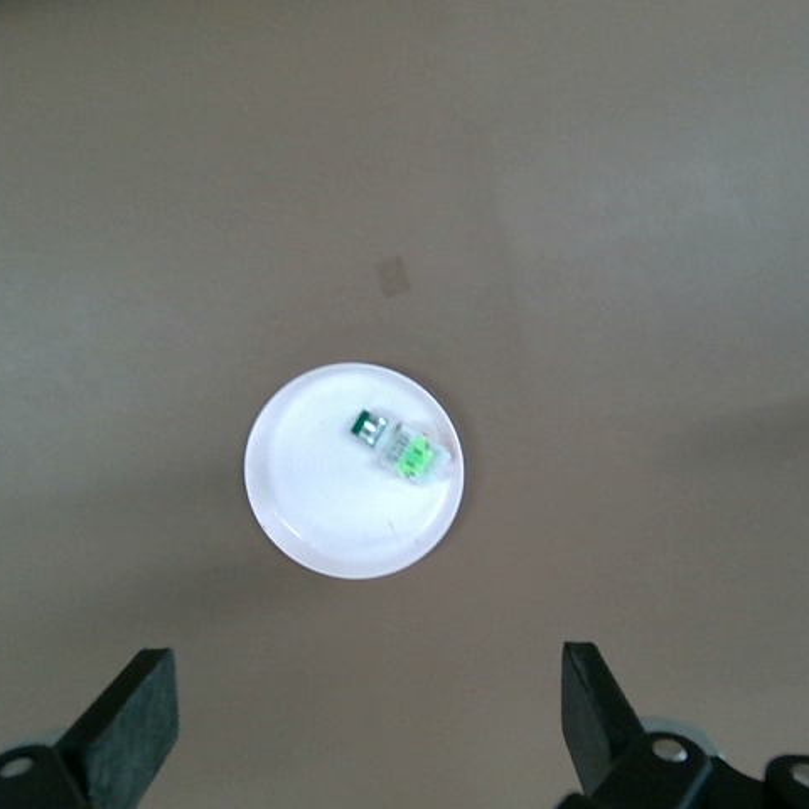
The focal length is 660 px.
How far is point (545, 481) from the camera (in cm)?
56.8
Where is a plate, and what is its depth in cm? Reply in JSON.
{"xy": [339, 513], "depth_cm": 57.3}
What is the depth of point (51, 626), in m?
0.59
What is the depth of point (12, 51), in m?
0.54
